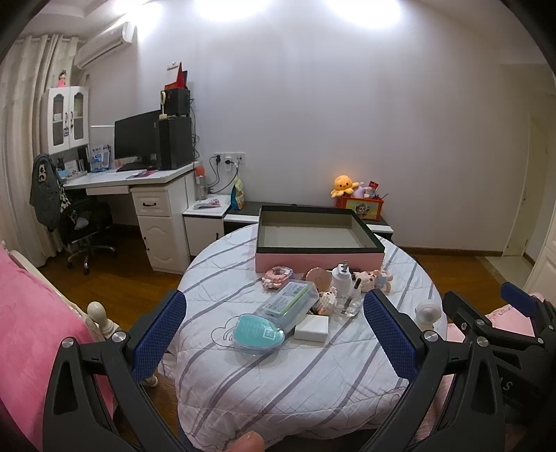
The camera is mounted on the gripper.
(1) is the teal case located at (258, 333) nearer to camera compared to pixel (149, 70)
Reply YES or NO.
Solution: YES
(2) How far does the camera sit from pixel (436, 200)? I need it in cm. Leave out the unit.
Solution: 154.7
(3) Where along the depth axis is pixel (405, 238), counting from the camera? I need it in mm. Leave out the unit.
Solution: 1745
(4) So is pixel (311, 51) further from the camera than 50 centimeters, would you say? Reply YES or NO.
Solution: YES
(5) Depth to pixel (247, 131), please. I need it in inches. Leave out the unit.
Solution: 58.7
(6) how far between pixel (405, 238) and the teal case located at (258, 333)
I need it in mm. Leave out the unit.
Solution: 1949
